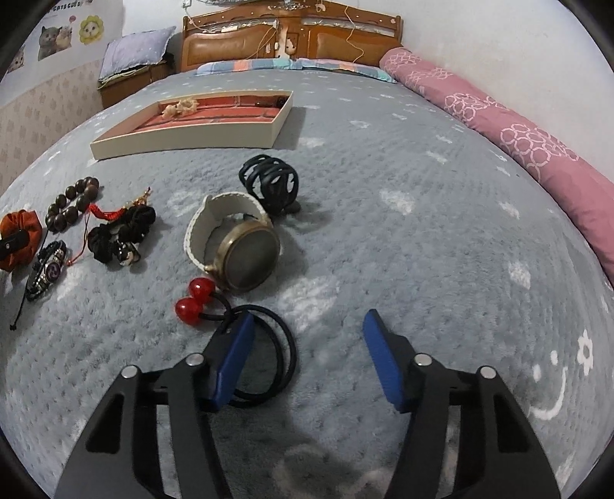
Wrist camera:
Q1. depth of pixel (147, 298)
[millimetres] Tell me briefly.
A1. Along the camera's viewing axis, pixel (147, 298) is 123 mm out.

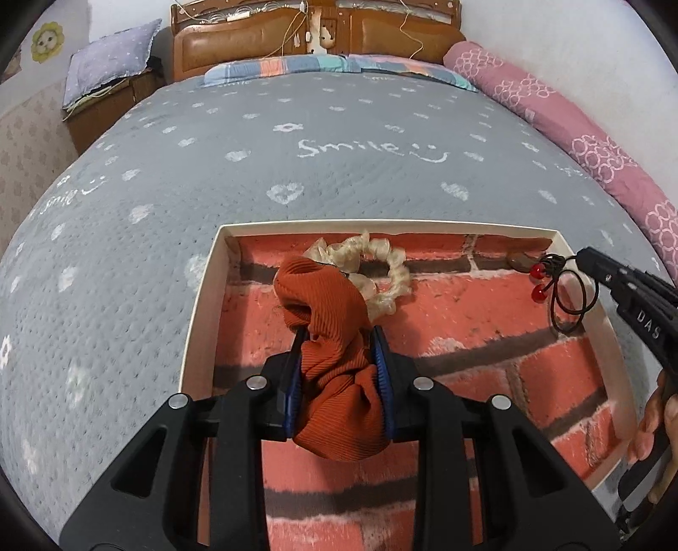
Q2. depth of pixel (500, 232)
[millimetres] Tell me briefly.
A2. Along the camera's viewing axis, pixel (500, 232) is 206 mm out.

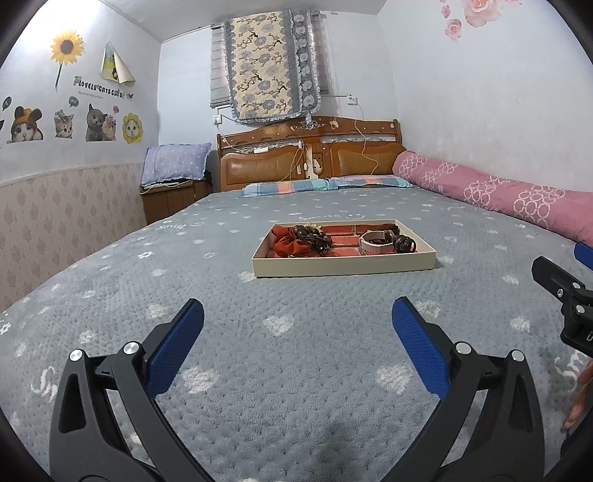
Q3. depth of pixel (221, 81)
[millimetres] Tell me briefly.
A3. Along the camera's viewing axis, pixel (221, 81) is 1818 mm out.

